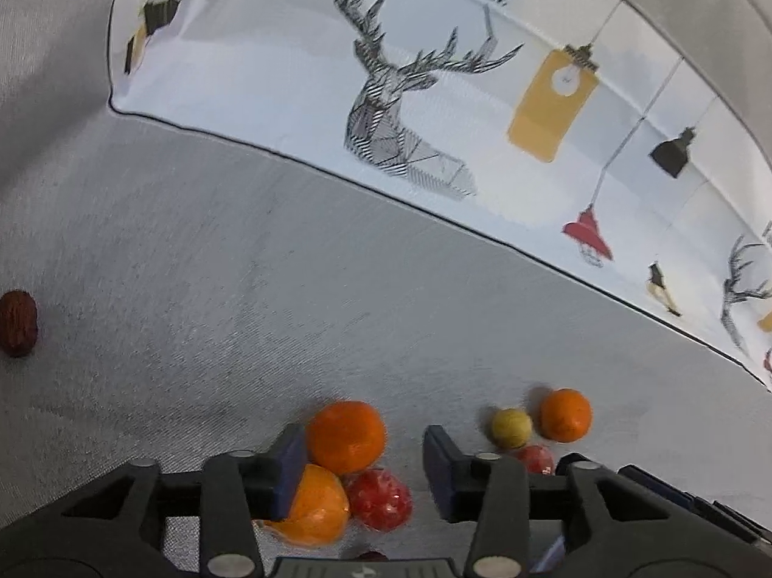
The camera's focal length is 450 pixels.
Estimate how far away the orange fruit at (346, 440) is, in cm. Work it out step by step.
Actual span ~ 3.4 cm
Opposite edges: (338, 402), (353, 471)
Apparent span = sqrt((353 - 338)**2 + (471 - 402)**2) = 71 px
Depth = focal length * actual span / apparent span = 450 * 3.4 / 71 = 21.5 cm
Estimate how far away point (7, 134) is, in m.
0.147
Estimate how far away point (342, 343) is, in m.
0.258
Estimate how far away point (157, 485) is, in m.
0.083
